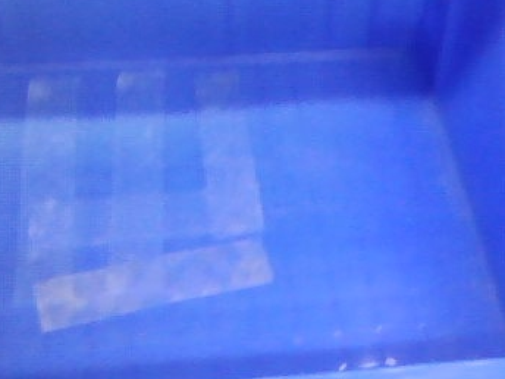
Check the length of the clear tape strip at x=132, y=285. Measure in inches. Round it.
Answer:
about 5 in
